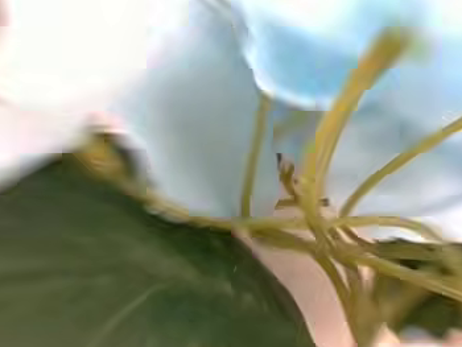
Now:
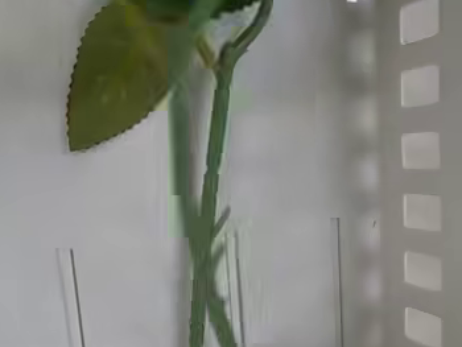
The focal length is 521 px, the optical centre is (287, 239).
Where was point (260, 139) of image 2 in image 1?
out of view
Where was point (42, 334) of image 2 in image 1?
out of view
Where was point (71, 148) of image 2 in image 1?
out of view
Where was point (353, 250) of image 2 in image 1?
out of view
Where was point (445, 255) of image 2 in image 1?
out of view
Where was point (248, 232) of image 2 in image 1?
out of view
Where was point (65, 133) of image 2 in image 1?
out of view
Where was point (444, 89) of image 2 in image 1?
out of view
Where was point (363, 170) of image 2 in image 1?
out of view
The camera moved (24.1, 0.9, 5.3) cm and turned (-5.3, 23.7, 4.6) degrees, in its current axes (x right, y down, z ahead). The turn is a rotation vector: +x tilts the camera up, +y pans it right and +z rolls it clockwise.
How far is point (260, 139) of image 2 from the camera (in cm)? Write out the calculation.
Same point in image 1: out of view, so can't triangulate
Estimated depth ~ 20.7 cm
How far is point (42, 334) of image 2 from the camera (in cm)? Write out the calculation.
Same point in image 1: out of view, so can't triangulate
Estimated depth ~ 18.3 cm
